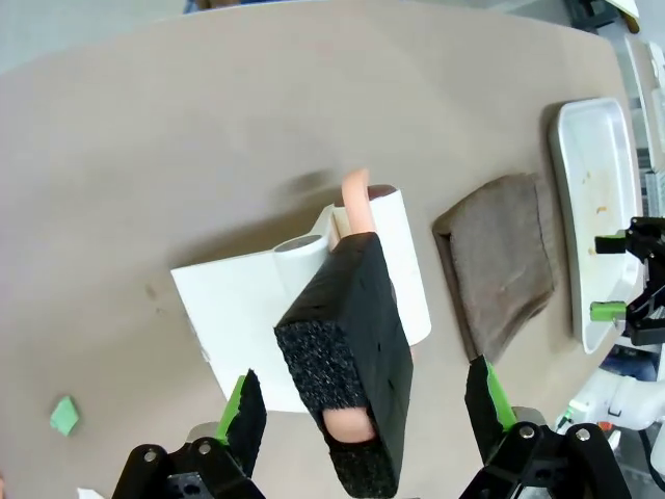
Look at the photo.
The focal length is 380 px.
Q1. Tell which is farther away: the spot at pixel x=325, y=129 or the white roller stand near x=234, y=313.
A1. The spot at pixel x=325, y=129.

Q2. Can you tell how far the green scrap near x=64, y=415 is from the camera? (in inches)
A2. 7.4 in.

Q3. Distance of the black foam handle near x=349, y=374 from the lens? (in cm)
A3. 10.4 cm.

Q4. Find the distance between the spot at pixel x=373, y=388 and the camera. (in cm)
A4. 11.4 cm.

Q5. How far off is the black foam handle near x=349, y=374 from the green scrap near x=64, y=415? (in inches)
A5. 8.3 in.

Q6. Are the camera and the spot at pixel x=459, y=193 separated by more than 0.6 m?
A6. No.

